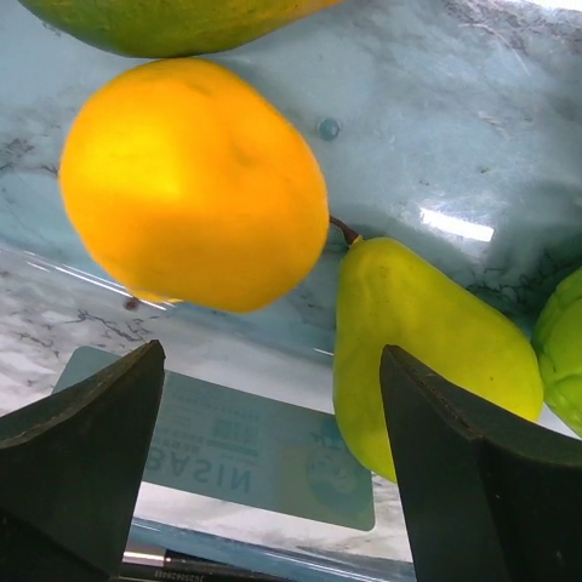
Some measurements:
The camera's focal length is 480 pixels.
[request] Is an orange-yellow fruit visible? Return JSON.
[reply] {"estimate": true}
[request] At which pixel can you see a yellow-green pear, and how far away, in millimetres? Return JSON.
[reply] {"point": [422, 346], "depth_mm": 150}
